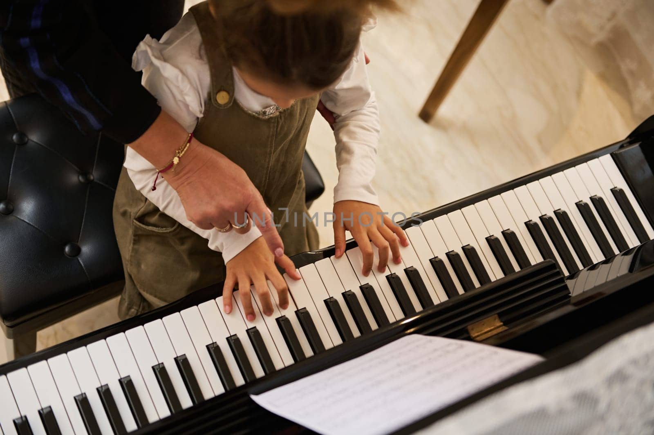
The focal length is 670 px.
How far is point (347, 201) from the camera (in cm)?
92.2
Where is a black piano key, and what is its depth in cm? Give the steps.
Pixel: (574, 237)
Edges: (558, 209), (588, 265)
Span in the image = sqrt((588 - 558)**2 + (265 - 209)**2) = 64 px
True span ~ 8.6 cm
Distance from the camera = focal length * true span / span in the image = 670 * 8.6 / 64 = 90.0 cm
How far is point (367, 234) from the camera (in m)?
0.86
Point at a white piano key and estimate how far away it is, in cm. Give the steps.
Pixel: (147, 366)
Edges: (133, 328), (164, 417)
Span in the image = sqrt((164 - 133)**2 + (417 - 328)**2) = 94 px
True span ~ 11.0 cm
Distance from the camera = focal length * true span / span in the image = 670 * 11.0 / 94 = 78.4 cm
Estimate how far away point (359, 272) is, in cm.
85.5
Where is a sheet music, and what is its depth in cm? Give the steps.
Pixel: (393, 385)
Edges: (263, 407), (538, 356)
Span in the image = sqrt((538 - 263)**2 + (407 - 356)**2) = 280 px
True span ~ 27.0 cm
Distance from the camera = focal length * true span / span in the image = 670 * 27.0 / 280 = 64.6 cm
